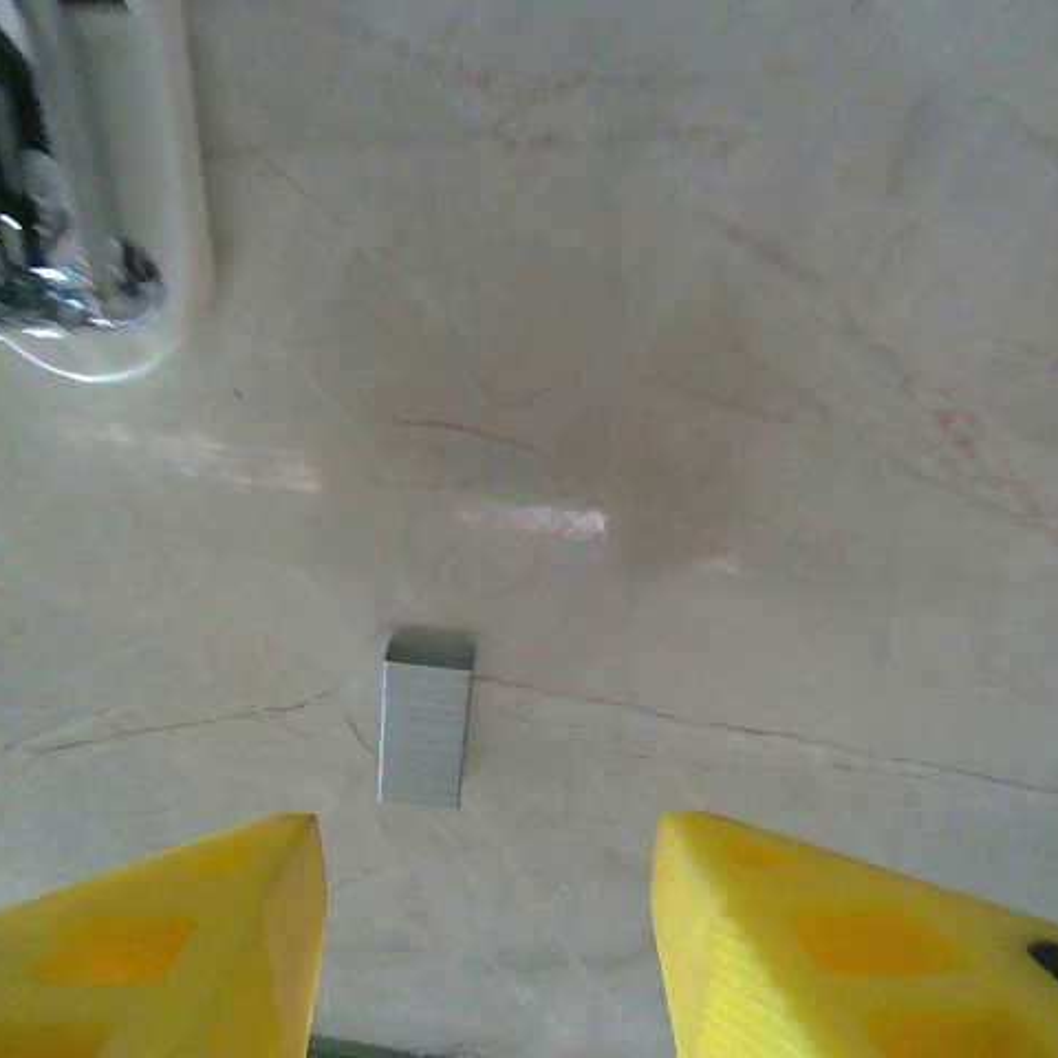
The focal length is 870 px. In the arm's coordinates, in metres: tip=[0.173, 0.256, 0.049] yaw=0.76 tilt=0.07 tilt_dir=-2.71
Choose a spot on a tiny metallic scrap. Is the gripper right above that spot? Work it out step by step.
Tiny metallic scrap: at (428, 662)
Spot straight below the gripper: (499, 664)
Error right in the picture ≈ -0.011 m
Error up in the picture ≈ 0.002 m
Picture right, in the arm's axes = (cos(yaw), sin(yaw)) = (cos(0.76), sin(0.76)) = (0.725, 0.689)
Picture up, in the arm's axes = (-sin(yaw), cos(yaw)) = (-0.689, 0.725)
Move = error right · picture right + error up · picture up = -0.011 · (0.725, 0.689) + 0.002 · (-0.689, 0.725) = (-0.009, -0.006) m
Target = tip + move = (0.173, 0.256) + (-0.009, -0.006) = (0.164, 0.250) m
Length of the move = √((-0.009)² + (-0.006)²) = 0.011 m
Lined up (within 0.02 m)? 0.011 < 0.02, so yes
